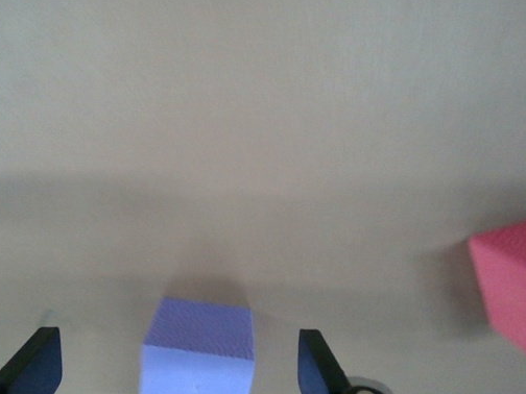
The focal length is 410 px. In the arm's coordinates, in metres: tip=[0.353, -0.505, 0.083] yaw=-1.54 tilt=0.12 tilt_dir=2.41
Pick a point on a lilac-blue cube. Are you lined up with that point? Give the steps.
Lilac-blue cube: at (196, 368)
Where the gripper would land: (200, 271)
Gap right in the picture: about 0.003 m
Gap up in the picture: about -0.028 m
Picture right, in the arm's axes = (cos(yaw), sin(yaw)) = (cos(-1.54), sin(-1.54)) = (0.031, -1.000)
Picture up, in the arm's axes = (-sin(yaw), cos(yaw)) = (1.000, 0.031)
Move = gap right * picture right + gap up * picture up = 0.003 * (0.031, -1.000) + (-0.028) * (1.000, 0.031) = (-0.028, -0.004) m
Goal = tip + move = (0.353, -0.505) + (-0.028, -0.004) = (0.325, -0.509) m
Distance to move = sqrt((-0.028)^2 + (-0.004)^2) = 0.028 m
Lined up (within 0.02 m)? 0.028 >= 0.02, so no
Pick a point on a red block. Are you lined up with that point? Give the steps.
Red block: at (507, 278)
Where the gripper would land: (200, 271)
Gap right in the picture: about 0.165 m
Gap up in the picture: about 0.009 m
Picture right, in the arm's axes = (cos(yaw), sin(yaw)) = (cos(-1.54), sin(-1.54)) = (0.031, -1.000)
Picture up, in the arm's axes = (-sin(yaw), cos(yaw)) = (1.000, 0.031)
Move = gap right * picture right + gap up * picture up = 0.165 * (0.031, -1.000) + 0.009 * (1.000, 0.031) = (0.014, -0.165) m
Goal = tip + move = (0.353, -0.505) + (0.014, -0.165) = (0.367, -0.670) m
Distance to move = sqrt(0.014^2 + (-0.165)^2) = 0.166 m
Lined up (within 0.02 m)? 0.166 >= 0.02, so no
